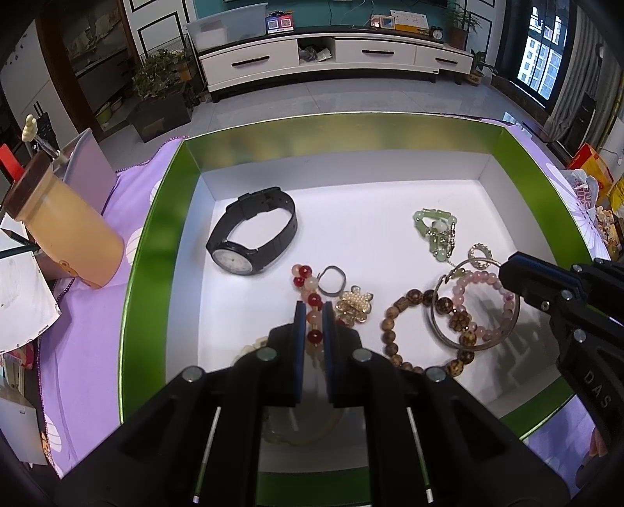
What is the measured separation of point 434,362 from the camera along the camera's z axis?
0.417ft

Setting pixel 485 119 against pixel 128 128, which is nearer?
pixel 485 119

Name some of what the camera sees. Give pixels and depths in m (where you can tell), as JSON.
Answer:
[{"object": "pink bead bracelet", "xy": [480, 279]}, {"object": "green-walled box", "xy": [164, 234], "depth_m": 0.124}, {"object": "black wristwatch", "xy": [254, 238], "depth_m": 0.184}, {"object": "red-and-pale bead bracelet", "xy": [306, 275]}]

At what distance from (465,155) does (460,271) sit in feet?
0.362

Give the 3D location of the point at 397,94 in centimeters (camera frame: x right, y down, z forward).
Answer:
(54.8, -98.5, 124.4)

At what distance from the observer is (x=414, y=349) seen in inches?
5.25

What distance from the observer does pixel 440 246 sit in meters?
0.167

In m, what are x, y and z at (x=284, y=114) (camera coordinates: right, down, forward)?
(-0.146, -0.704, 1.129)

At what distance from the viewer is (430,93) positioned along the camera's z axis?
4.218 feet

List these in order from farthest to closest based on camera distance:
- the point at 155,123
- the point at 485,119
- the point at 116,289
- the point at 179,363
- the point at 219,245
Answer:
1. the point at 155,123
2. the point at 485,119
3. the point at 116,289
4. the point at 219,245
5. the point at 179,363

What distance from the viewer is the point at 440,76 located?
4.854 ft

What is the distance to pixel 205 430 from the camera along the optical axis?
0.056m

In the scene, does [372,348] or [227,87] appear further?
[227,87]

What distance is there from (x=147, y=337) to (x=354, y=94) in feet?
5.076

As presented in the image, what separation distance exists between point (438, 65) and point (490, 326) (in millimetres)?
2028

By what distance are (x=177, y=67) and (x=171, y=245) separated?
5.693ft

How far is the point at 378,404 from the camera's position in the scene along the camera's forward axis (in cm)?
5.6

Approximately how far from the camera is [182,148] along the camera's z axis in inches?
5.70
